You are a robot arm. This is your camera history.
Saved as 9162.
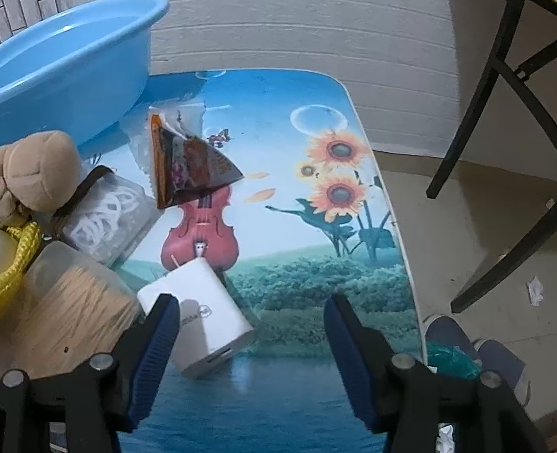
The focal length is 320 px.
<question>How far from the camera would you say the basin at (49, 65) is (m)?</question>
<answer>0.143</answer>
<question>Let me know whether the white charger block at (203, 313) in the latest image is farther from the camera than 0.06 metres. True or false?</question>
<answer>True</answer>
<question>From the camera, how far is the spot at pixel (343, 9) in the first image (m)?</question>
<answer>0.589</answer>
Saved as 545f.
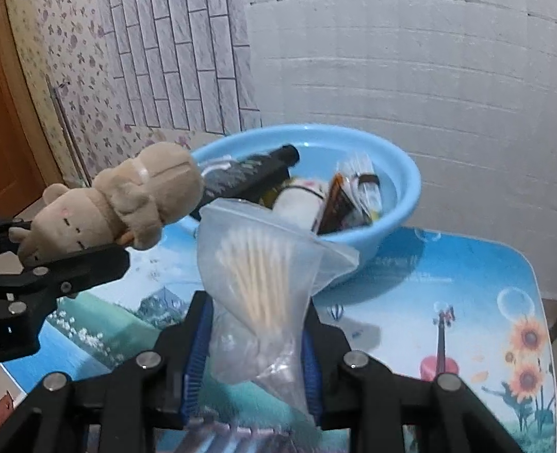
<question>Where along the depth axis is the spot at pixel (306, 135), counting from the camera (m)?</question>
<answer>0.406</answer>
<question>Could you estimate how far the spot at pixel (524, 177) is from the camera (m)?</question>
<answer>0.606</answer>
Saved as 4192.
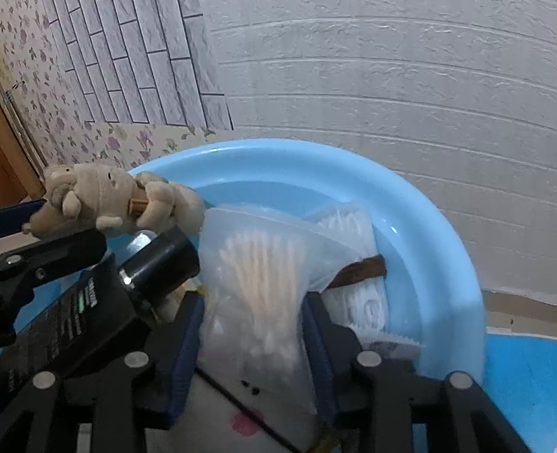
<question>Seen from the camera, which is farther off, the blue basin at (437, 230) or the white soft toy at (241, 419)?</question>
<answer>blue basin</answer>
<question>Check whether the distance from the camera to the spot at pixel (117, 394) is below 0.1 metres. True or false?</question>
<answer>True</answer>
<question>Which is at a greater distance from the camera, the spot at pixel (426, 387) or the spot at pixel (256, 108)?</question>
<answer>spot at pixel (256, 108)</answer>
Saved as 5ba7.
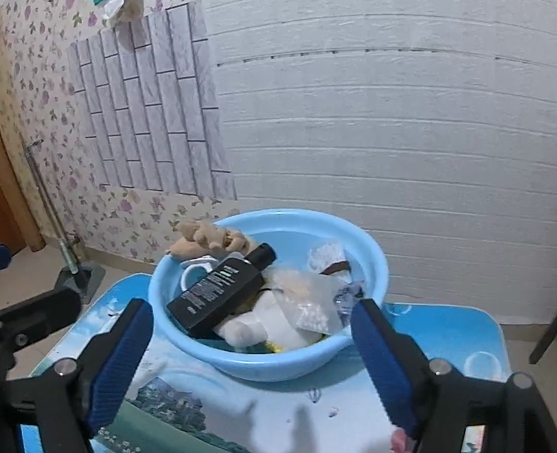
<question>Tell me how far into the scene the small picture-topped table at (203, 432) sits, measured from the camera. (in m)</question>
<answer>0.258</answer>
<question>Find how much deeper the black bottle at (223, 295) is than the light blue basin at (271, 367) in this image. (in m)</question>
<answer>0.058</answer>
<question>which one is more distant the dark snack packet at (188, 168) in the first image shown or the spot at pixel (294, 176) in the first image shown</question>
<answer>spot at pixel (294, 176) in the first image shown</answer>
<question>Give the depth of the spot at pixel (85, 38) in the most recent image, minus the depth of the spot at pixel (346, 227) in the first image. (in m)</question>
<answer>0.602</answer>
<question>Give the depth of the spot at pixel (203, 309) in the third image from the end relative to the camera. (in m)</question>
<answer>0.107</answer>
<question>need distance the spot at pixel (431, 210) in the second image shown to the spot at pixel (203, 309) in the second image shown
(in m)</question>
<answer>0.824</answer>
